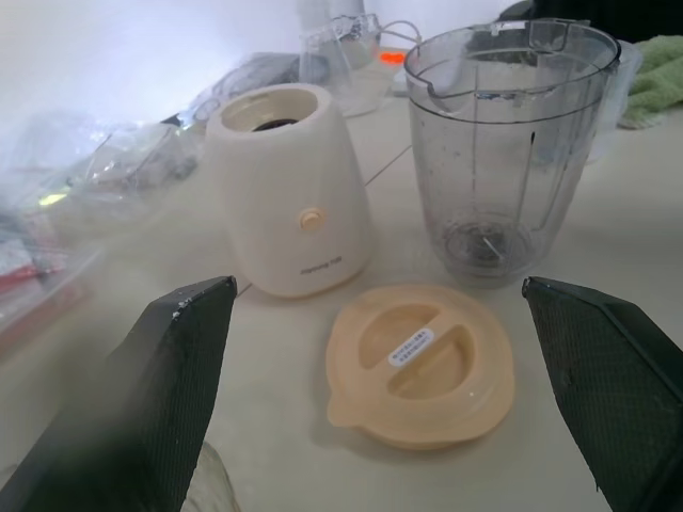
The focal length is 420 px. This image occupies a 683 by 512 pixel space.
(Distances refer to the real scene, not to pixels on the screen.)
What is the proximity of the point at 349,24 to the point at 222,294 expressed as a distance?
837 millimetres

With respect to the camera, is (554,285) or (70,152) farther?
(70,152)

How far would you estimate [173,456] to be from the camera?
0.063 metres

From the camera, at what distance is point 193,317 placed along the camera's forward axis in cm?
7.3

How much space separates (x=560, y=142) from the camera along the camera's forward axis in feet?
0.795

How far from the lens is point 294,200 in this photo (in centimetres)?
32.6

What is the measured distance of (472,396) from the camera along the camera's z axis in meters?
0.256

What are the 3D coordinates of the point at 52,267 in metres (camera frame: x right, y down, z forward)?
(-0.283, 0.011, 0.412)

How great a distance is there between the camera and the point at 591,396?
0.244 feet

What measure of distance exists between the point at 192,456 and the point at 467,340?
0.244 m

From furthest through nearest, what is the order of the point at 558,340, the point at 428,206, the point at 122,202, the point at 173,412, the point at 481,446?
the point at 122,202 → the point at 428,206 → the point at 481,446 → the point at 558,340 → the point at 173,412

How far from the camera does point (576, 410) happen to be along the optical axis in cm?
7.9

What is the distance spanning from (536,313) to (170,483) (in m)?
0.078

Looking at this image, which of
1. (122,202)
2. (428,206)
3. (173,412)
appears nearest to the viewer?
(173,412)

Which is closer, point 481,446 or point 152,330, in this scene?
point 152,330

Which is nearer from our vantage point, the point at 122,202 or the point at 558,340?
the point at 558,340

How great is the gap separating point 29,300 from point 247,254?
0.685 ft

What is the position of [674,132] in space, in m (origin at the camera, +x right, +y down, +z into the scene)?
(0.389, -0.143, 0.474)

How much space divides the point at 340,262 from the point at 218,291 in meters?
0.280

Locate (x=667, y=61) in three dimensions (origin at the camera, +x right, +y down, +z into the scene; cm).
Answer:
(40.5, -24.0, 50.4)

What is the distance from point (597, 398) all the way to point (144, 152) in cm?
60.3

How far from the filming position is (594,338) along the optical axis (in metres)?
0.073

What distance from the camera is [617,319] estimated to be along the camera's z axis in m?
0.069
